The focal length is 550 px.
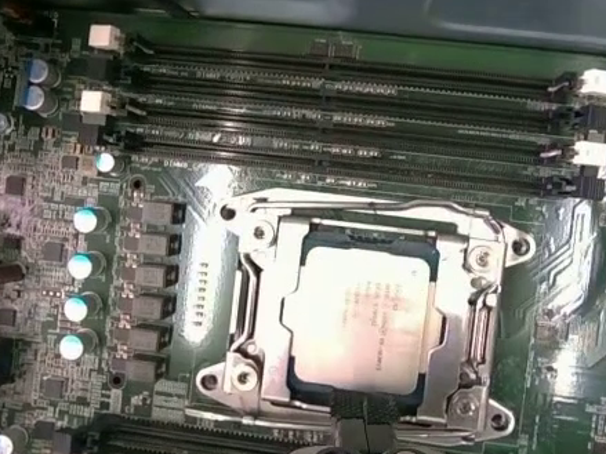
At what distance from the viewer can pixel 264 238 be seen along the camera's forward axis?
17.7cm

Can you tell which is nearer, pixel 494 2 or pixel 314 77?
pixel 494 2

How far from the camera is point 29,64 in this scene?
184 millimetres

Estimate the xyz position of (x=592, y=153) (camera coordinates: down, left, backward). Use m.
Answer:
(-0.021, -0.083, -0.151)

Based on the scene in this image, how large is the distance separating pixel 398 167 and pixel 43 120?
0.123 metres

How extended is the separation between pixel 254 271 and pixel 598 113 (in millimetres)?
114

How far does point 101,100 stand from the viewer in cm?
16.9

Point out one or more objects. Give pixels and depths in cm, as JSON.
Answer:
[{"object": "cpu", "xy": [358, 319], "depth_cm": 17.1}]

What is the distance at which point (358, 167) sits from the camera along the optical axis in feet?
0.579

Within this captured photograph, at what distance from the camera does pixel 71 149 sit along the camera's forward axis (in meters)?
0.190

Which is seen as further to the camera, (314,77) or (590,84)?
(314,77)

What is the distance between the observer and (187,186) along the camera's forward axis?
0.185 meters

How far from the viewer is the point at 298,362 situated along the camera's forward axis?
17.4 cm

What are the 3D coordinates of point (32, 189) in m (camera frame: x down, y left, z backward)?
(-0.013, 0.093, -0.192)

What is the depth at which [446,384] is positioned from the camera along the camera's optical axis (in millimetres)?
169

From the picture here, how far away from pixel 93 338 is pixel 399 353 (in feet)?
0.337

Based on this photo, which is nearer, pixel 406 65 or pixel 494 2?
pixel 494 2

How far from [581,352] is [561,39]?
0.326 ft
